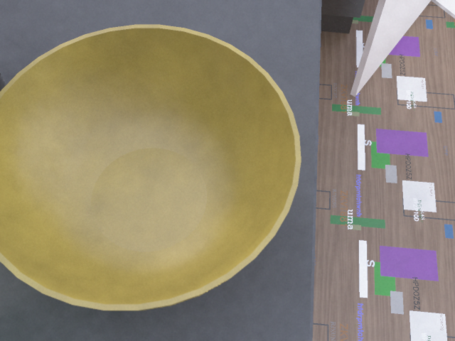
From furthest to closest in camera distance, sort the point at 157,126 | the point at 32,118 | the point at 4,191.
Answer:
1. the point at 157,126
2. the point at 32,118
3. the point at 4,191

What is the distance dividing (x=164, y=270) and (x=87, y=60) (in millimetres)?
146

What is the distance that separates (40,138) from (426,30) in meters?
1.378

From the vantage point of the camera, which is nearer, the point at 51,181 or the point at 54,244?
the point at 54,244

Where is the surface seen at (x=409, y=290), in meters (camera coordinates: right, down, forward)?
(0.374, 0.246, 1.194)

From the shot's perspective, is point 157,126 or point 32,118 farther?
point 157,126

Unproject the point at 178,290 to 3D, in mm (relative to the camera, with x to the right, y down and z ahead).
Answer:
(-28, 67, 324)

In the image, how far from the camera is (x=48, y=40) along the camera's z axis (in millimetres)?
457

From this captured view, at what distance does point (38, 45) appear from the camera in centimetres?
45.4

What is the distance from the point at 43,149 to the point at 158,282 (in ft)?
0.385

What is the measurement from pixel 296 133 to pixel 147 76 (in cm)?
12.1

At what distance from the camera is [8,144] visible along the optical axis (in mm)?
356

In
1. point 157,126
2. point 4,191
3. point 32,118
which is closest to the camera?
point 4,191

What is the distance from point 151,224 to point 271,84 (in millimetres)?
118

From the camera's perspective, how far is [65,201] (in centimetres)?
37.8

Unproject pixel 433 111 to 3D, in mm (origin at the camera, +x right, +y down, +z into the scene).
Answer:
(500, -143, 1411)

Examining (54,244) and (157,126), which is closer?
(54,244)

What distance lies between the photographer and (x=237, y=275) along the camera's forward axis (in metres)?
0.363

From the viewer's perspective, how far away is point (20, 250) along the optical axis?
12.75 inches

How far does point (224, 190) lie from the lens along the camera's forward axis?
0.384 meters

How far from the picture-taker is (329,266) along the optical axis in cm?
122.0

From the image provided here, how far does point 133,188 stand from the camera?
1.273ft

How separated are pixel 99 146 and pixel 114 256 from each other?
0.267 ft
